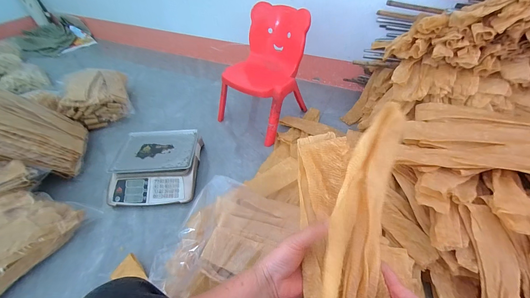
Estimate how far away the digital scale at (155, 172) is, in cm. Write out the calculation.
Opposite edges: (110, 169), (197, 168)
True size ~ 38.5 cm
Size in pixels = sqrt((197 - 110)**2 + (169 - 168)**2) = 87 px
Focal length ~ 220 px
Depth = focal length * true size / size in pixels = 220 * 38.5 / 87 = 97.4 cm
